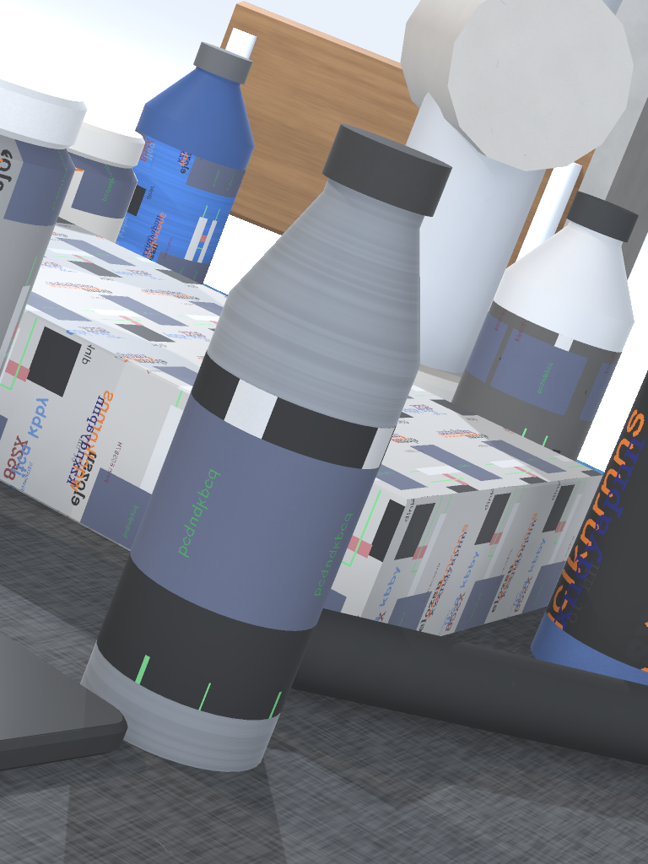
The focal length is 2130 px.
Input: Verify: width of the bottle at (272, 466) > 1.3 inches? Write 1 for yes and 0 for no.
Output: 1
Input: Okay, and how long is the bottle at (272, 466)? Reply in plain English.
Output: It's 6.5 inches long.
